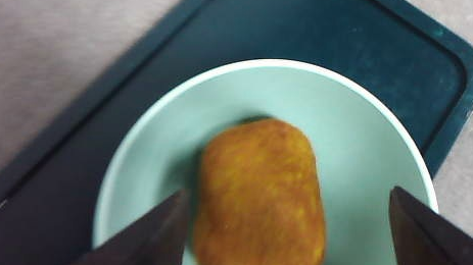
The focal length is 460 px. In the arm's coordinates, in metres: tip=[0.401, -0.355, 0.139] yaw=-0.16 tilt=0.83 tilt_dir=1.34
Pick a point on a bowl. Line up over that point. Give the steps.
Bowl: pixel (368, 156)
Where the gripper would land: (282, 237)
Offset right in the picture ≈ 0.038 m
Offset up in the picture ≈ 0.035 m
Picture right, in the arm's axes = (cos(yaw), sin(yaw)) = (cos(-0.16), sin(-0.16)) = (0.987, -0.159)
Picture up, in the arm's axes = (-sin(yaw), cos(yaw)) = (0.159, 0.987)
Move = offset right * picture right + offset up * picture up = 0.038 * (0.987, -0.159) + 0.035 * (0.159, 0.987) = (0.043, 0.029) m
Goal = tip + move = (0.401, -0.355) + (0.043, 0.029) = (0.444, -0.326) m
Distance to move = sqrt(0.043^2 + 0.029^2) = 0.052 m
Lined up already (within 0.02 m)? 0.052 >= 0.02, so no
